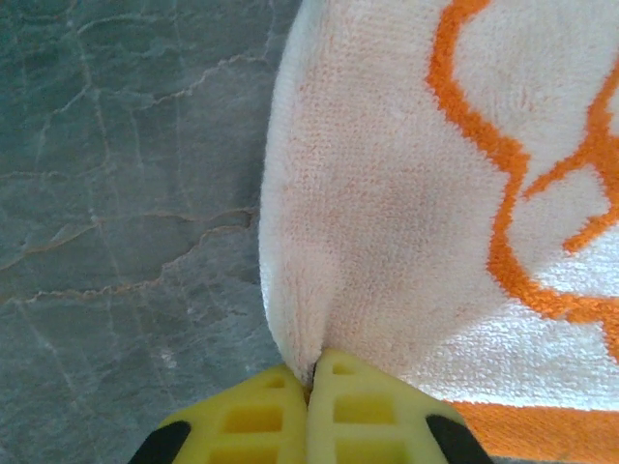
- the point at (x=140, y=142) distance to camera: 8.9cm
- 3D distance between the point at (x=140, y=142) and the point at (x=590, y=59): 10.6cm
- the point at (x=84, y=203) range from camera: 9.0cm
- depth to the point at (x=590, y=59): 8.7cm
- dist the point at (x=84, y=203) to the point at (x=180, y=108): 3.2cm
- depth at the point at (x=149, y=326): 9.3cm
